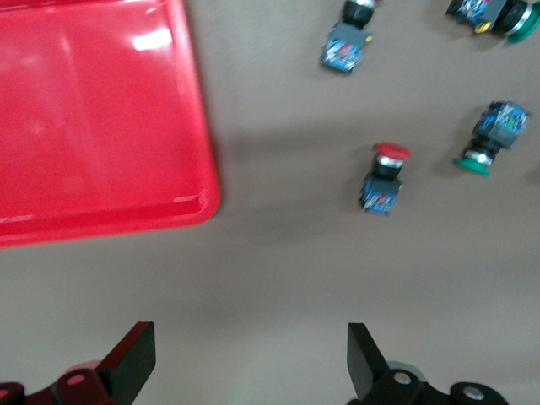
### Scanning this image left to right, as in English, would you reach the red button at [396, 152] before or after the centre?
after

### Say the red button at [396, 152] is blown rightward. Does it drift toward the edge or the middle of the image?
the edge

